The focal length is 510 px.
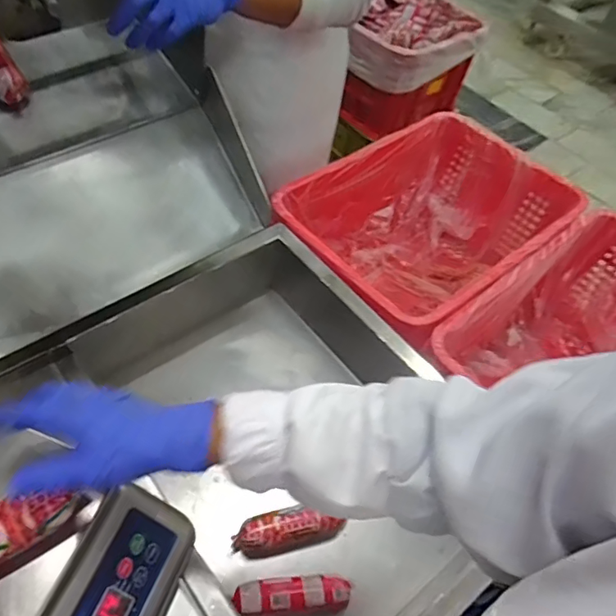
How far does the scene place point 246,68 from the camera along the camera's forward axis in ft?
2.69

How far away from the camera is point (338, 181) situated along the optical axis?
0.97 metres

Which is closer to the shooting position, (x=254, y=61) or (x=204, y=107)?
(x=204, y=107)

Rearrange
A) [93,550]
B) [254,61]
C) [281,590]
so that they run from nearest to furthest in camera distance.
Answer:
1. [93,550]
2. [281,590]
3. [254,61]

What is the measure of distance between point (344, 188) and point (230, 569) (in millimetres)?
686

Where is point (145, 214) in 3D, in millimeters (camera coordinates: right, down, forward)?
(-215, -124, 659)

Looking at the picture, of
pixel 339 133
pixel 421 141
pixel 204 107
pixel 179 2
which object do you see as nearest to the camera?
pixel 179 2

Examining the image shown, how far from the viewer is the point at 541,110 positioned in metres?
2.46

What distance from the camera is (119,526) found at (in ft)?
1.52

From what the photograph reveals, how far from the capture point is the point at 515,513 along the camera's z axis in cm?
30.5

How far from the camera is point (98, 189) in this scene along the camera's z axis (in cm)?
63.0

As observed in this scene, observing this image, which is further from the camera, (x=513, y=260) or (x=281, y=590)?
(x=513, y=260)

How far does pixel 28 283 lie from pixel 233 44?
0.48 metres

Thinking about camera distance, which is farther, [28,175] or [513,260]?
[513,260]

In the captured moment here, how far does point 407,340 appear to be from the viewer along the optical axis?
740 mm

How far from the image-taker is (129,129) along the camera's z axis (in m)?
0.64

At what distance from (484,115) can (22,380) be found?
7.825 ft

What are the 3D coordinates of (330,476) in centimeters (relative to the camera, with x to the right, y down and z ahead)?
(1.5, 11.8, 36.1)

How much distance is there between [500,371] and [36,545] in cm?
76.4

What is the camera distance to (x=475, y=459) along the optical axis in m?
0.32

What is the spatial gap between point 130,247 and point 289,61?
0.39 metres

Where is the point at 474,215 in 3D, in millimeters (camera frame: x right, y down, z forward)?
(352, -197, 1133)

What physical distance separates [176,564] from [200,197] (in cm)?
45.3
